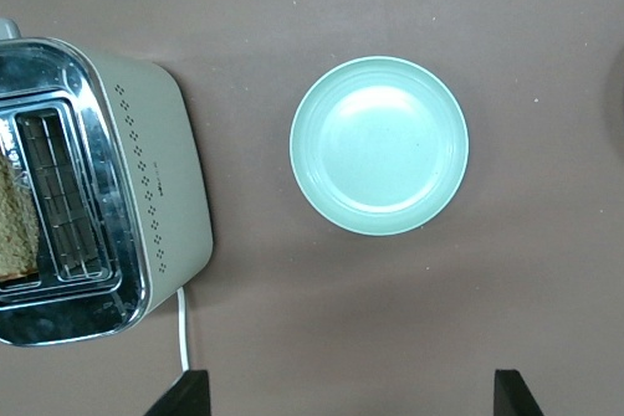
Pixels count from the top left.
Would an arrow drawn from the gripper pointing away from the toaster aim to the left or right? right
Hit the toaster from its left side, as seen in the image: would it move toward the picture's middle? yes
